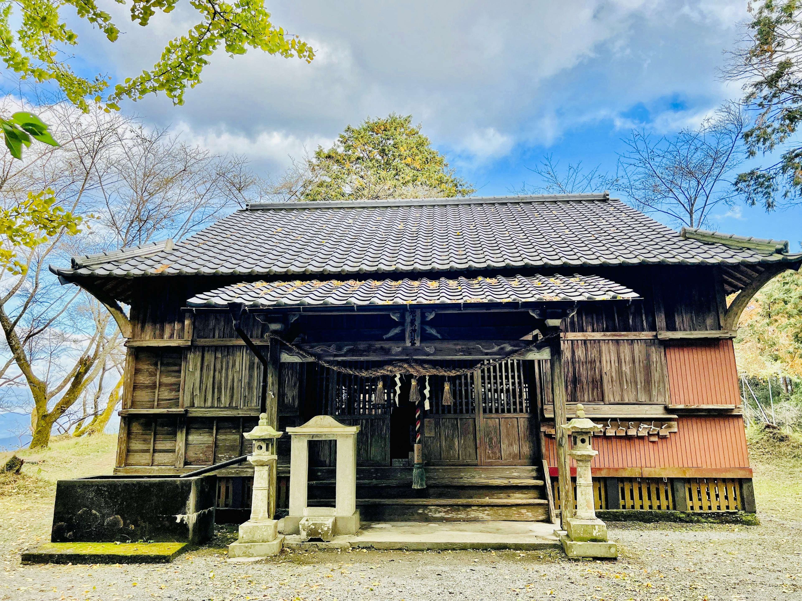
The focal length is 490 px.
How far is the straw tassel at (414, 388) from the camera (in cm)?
702.3
